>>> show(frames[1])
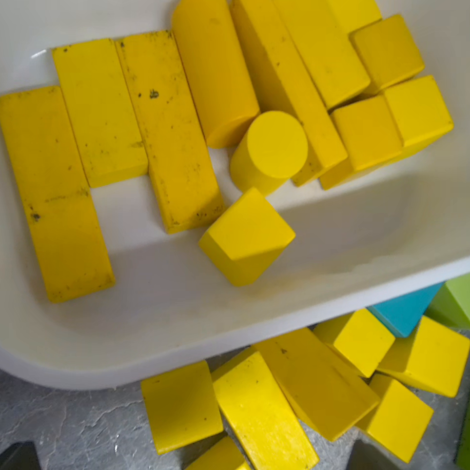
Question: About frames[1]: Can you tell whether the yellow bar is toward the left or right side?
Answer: left

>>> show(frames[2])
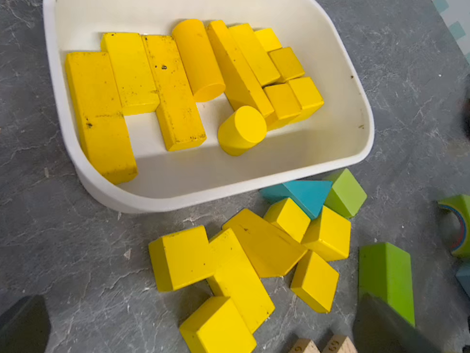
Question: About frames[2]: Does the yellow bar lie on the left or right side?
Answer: left

